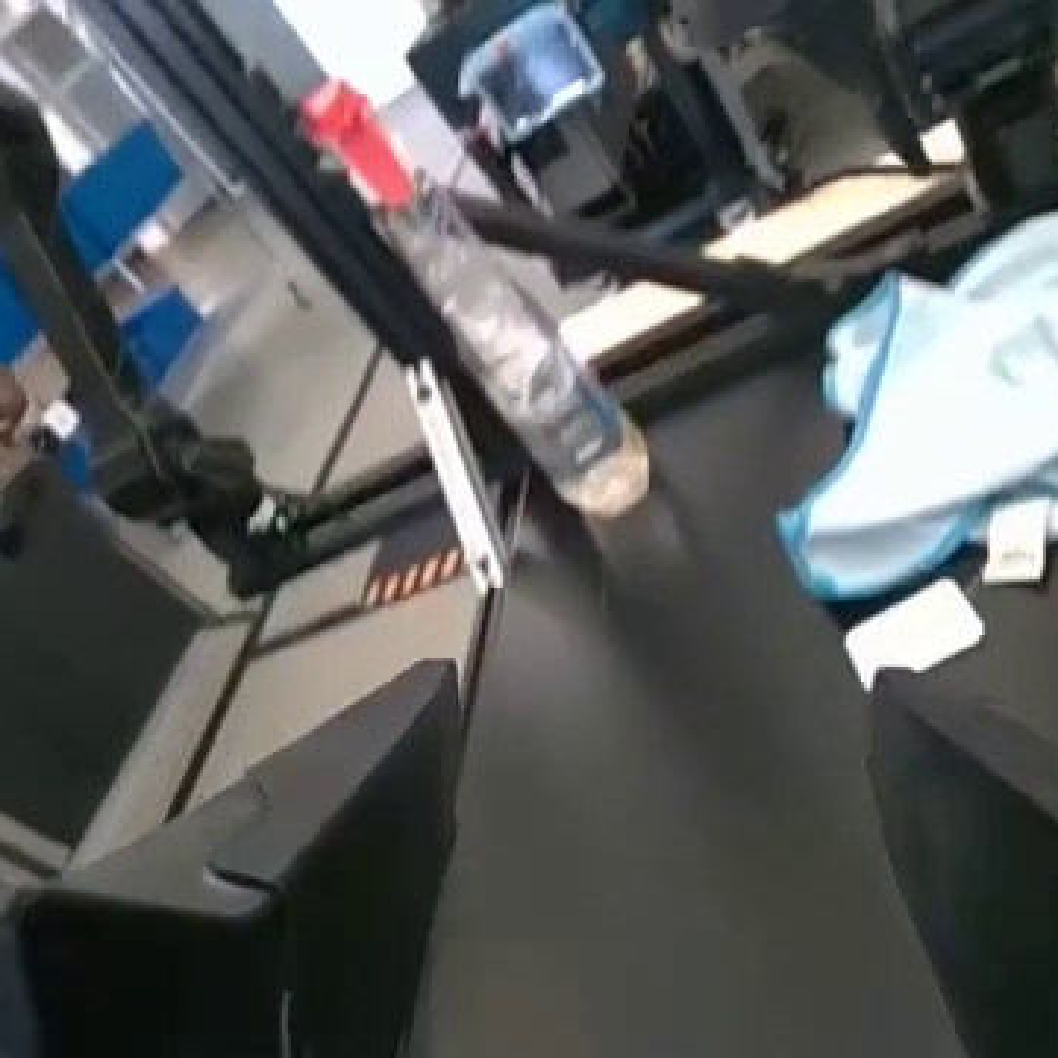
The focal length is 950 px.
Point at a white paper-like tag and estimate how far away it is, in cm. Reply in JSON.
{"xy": [927, 630], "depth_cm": 39.0}
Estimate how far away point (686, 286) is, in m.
0.572
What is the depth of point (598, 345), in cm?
72.1
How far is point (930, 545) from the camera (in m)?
0.403
